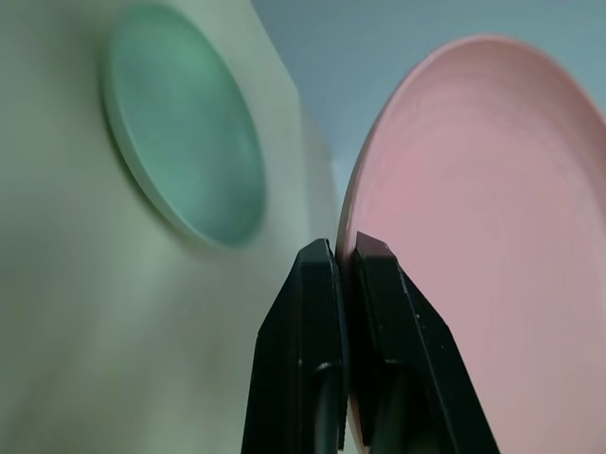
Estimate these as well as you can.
For the surface at (496, 322) versus the surface at (188, 58), the deeper object is the surface at (188, 58).
The surface at (558, 63) appears at a camera distance of sixteen centimetres.
Looking through the camera, the surface at (529, 167) is about seventeen centimetres away.
Looking through the camera, the surface at (170, 132) is about twenty-eight centimetres away.
